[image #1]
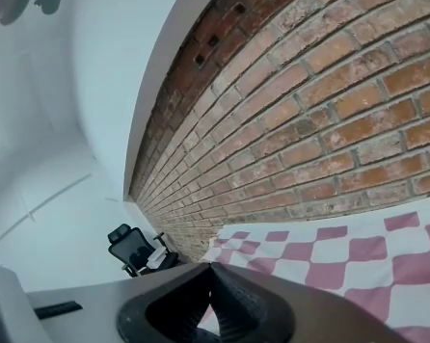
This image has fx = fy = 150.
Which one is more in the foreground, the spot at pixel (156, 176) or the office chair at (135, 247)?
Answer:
spot at pixel (156, 176)
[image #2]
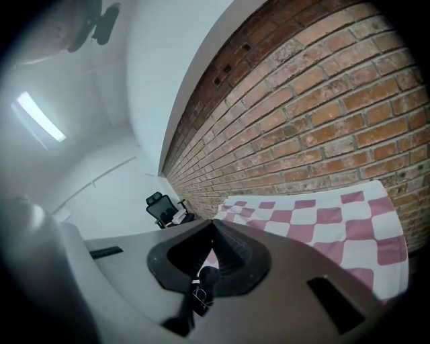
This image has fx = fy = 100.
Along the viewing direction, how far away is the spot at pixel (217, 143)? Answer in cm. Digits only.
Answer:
57.8
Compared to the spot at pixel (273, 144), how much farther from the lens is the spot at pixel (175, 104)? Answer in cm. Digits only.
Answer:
8.8
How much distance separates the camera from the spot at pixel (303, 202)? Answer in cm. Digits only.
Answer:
32.1
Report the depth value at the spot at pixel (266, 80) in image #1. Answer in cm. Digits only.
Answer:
33.9
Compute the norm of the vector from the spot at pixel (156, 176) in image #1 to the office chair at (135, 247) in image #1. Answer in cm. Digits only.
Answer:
127.7
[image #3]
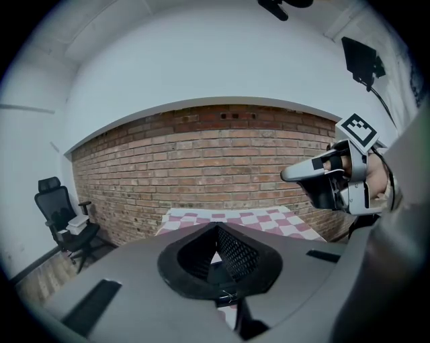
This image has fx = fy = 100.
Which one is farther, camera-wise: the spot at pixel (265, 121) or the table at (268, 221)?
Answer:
spot at pixel (265, 121)
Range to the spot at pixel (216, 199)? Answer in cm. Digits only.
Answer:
67.3
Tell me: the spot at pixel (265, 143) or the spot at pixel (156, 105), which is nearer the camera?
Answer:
spot at pixel (156, 105)
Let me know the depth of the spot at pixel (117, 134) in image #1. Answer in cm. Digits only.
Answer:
79.8
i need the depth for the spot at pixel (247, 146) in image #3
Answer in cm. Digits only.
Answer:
61.3
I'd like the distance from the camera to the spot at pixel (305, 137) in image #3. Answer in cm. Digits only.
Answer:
57.8
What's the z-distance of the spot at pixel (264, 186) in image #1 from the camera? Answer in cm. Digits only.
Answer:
48.2
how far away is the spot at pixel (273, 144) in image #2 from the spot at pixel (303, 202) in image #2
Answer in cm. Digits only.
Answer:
26.4
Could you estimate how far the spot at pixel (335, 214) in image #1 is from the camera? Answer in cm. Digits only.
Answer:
34.4
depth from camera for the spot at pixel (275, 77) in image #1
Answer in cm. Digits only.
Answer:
32.3
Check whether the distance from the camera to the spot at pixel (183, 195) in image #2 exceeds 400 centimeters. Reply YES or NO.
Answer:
NO.
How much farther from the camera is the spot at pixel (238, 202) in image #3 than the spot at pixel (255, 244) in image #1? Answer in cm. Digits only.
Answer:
20.6
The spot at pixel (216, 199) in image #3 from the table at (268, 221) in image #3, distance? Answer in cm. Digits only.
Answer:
34.9
